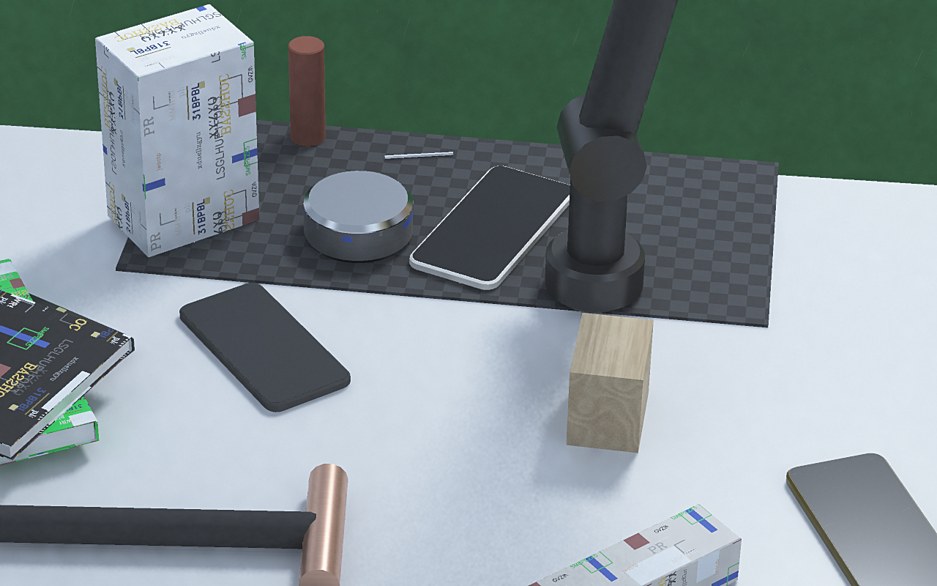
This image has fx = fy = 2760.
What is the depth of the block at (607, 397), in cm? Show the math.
True size ≈ 9.5 cm
Endpoints: (602, 448), (616, 316)
Size in pixels = √((616 - 602)² + (448 - 316)²) = 133 px
Distance = focal length × true size / size in pixels = 2760 × 9.5 / 133 = 197.1 cm
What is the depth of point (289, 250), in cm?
213.7
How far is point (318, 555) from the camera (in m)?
1.807
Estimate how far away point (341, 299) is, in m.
2.089
